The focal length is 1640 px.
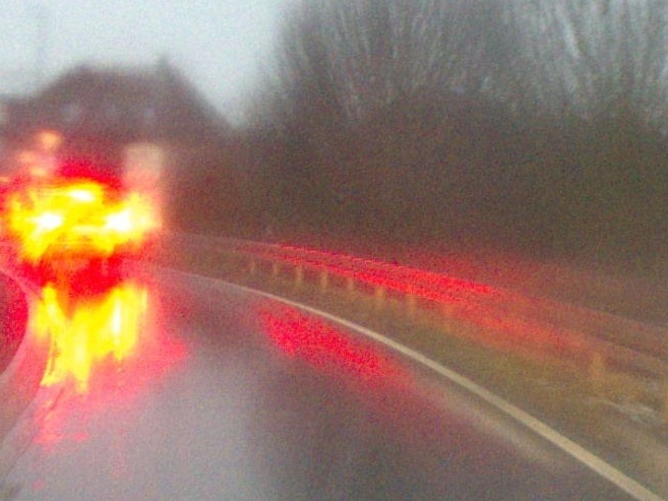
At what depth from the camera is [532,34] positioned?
22470 mm

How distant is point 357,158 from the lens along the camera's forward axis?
33945 mm

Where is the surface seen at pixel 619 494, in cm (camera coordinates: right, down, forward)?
(160, 130, 916)

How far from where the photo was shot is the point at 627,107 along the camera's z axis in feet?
75.1

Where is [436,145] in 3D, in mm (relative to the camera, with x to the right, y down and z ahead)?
(2134, -2063, 33913)

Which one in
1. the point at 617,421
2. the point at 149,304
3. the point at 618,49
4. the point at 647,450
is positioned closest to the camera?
the point at 647,450

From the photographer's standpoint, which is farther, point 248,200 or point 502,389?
point 248,200

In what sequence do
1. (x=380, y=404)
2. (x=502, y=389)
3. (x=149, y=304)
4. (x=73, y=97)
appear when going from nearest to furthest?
(x=502, y=389)
(x=380, y=404)
(x=149, y=304)
(x=73, y=97)

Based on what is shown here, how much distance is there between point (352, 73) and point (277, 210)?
9.80 metres

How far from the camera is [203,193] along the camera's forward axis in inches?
1688

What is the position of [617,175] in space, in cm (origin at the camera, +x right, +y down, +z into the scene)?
(400, -100, 2290)

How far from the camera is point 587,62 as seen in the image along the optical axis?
2265cm

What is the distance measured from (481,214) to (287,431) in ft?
20.0

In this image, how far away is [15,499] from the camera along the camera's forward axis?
8879 millimetres

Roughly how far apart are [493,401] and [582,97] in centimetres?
1137

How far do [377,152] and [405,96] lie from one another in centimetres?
150

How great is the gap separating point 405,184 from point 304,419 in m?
5.21

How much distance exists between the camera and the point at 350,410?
33.9m

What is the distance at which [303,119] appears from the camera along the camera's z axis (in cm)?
3407

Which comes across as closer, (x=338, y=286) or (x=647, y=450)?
(x=647, y=450)

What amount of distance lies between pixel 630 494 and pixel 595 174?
1419 centimetres

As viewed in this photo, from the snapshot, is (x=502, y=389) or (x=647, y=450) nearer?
(x=647, y=450)

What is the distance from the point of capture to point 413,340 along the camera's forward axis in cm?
1810
